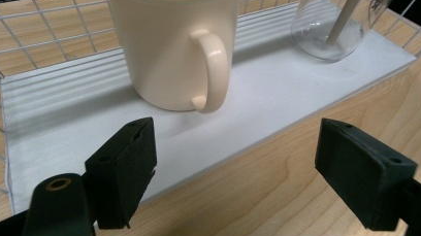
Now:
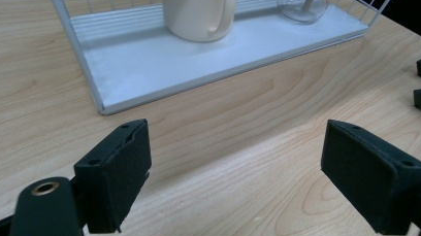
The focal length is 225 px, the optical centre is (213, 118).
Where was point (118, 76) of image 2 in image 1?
hidden
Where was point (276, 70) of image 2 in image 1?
[292, 142]
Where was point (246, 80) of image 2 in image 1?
[249, 166]
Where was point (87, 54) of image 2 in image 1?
[13, 148]
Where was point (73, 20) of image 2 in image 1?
[5, 83]
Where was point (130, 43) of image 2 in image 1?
[81, 121]
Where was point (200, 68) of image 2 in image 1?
[181, 162]
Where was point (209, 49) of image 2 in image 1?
[196, 123]
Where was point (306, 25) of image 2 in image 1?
[332, 63]
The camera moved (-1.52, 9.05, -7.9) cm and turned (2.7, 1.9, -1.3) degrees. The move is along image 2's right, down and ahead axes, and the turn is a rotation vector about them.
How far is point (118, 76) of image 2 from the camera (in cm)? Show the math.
Match in image 1: hidden, so can't triangulate
Depth by eye ≈ 21.4 cm
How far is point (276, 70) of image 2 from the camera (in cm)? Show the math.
Match in image 1: (292, 142)
Lens distortion: small
Without the rotation = (292, 142) rotated by (-2.7, -1.9, 1.3) degrees = (284, 154)
Shift in y = 154 - 70 = 84 px
Pixels from centre = 154 - 118 = 36 px
Depth = (focal length · move down - pixels from centre · move ahead) / shift = (225 · 9.05 - 36 · (-7.9)) / 84 = (2036.25 - (-284.4)) / 84 = 2320.65 / 84 = 27.6 cm
